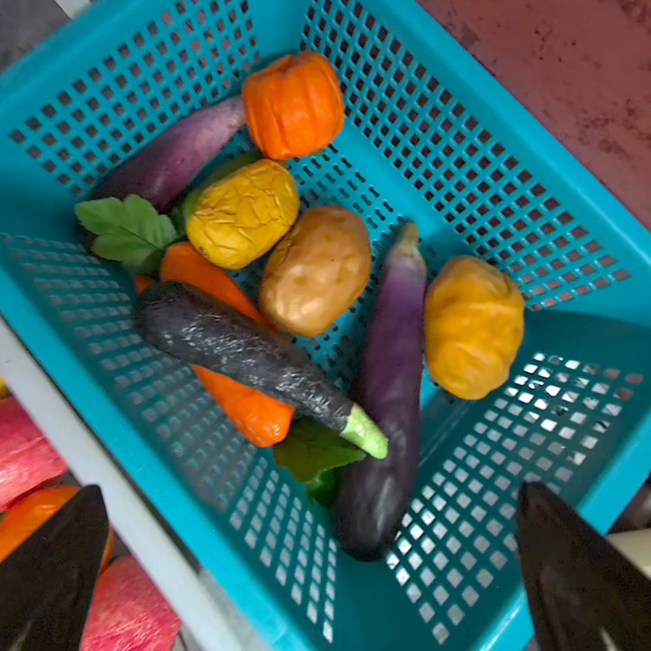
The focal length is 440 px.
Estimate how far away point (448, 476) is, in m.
0.275
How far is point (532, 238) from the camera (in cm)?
28.2
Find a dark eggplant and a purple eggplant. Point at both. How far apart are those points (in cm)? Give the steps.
Dark eggplant: pixel (255, 365), depth ≈ 24.4 cm
Purple eggplant: pixel (390, 372), depth ≈ 26.8 cm
Gap in the image plane ≈ 8.1 cm
Depth gap = 26.8 - 24.4 = 2.4 cm
Straight-line distance = √(gap in the image plane² + depth gap²) = √(8.1² + 2.4²) = 8.4 cm
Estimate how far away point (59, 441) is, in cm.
19.4
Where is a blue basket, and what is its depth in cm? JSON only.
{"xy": [464, 157], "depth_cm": 28.0}
